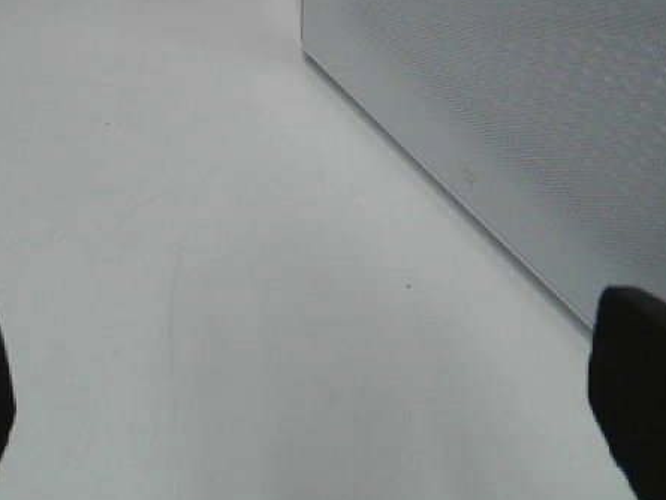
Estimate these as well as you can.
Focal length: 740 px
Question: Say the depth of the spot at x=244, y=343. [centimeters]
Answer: Approx. 38.0 cm

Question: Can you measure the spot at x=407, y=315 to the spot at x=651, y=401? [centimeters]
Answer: Approx. 28.5 cm

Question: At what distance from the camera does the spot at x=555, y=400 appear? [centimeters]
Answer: Approx. 36.9 cm

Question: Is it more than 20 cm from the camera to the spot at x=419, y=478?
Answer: Yep

